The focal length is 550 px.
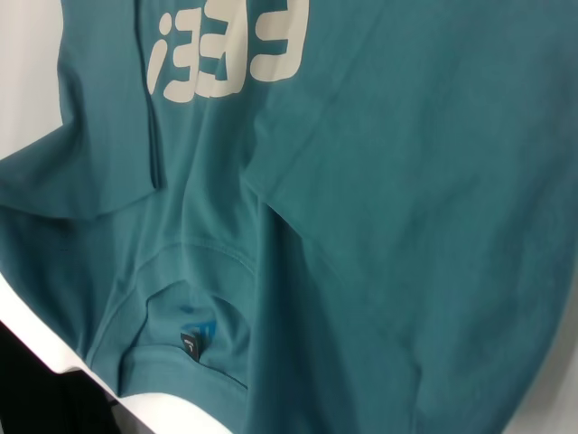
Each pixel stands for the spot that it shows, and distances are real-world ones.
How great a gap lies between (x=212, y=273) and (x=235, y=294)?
20mm

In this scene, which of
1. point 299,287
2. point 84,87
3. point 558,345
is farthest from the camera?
point 84,87

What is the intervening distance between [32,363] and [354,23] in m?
0.681

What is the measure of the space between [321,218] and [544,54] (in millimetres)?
115

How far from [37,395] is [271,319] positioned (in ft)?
1.912

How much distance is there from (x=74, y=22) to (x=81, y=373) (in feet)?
1.795

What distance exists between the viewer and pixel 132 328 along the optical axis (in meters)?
0.387

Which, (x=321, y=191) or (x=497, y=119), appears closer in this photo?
(x=497, y=119)

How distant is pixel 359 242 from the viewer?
0.242 m

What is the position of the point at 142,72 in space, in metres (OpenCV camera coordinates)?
(-0.104, -0.100, 0.376)

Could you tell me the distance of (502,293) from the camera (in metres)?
0.195

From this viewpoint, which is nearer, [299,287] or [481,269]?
[481,269]

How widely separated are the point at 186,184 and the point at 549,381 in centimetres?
22.5

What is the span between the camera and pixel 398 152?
226 millimetres

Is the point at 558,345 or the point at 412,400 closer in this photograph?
the point at 558,345

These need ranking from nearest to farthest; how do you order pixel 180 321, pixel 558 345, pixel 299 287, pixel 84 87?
pixel 558 345 → pixel 299 287 → pixel 180 321 → pixel 84 87

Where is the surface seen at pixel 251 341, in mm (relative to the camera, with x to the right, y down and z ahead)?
(-21, 59, 267)

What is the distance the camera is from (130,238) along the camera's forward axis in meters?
0.391

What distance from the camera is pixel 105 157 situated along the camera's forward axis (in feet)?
1.349

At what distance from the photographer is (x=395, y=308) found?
9.06 inches

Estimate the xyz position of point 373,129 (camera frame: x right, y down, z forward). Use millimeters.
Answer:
(34, -39, 236)

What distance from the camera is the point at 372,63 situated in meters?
0.237

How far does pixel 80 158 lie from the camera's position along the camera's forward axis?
436 mm
